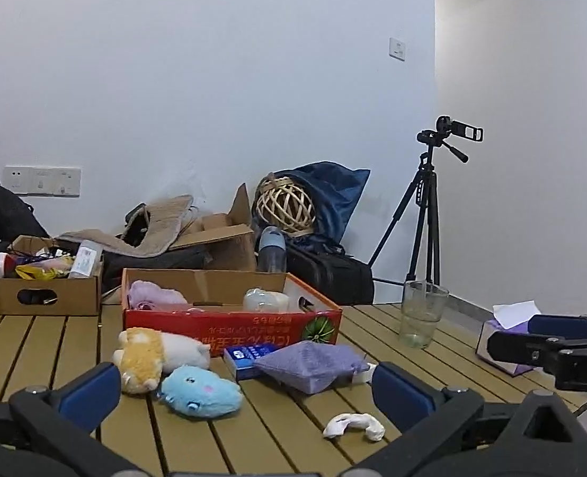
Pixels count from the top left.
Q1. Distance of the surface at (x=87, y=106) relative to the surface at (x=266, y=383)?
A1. Looks like 102.6 cm.

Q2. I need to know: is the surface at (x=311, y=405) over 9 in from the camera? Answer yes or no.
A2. yes

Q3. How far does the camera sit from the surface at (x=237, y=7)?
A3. Approximately 121.1 cm.

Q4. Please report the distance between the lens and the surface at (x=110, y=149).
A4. Approximately 112.2 cm.

